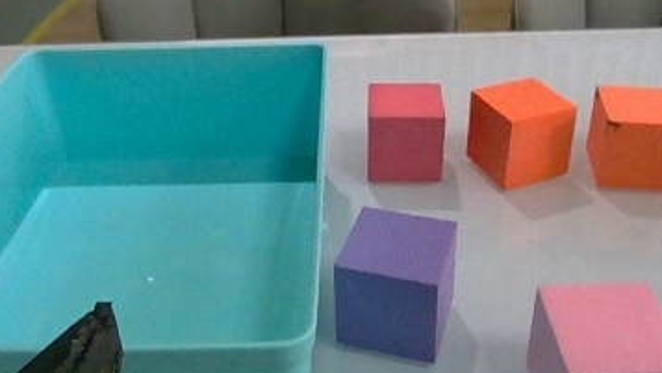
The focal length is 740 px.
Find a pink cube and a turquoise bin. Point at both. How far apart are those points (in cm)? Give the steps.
Pink cube: pixel (405, 112), depth ≈ 56.4 cm
Turquoise bin: pixel (138, 179), depth ≈ 60.2 cm
Gap in the image plane ≈ 22.0 cm
Depth gap = 60.2 − 56.4 = 3.8 cm
Straight-line distance = √(gap in the image plane² + depth gap²) = √(22.0² + 3.8²) = 22.3 cm
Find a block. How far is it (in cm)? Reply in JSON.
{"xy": [612, 372], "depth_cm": 33.7}
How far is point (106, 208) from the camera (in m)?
0.567
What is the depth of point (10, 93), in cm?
54.3
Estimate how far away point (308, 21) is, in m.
1.047
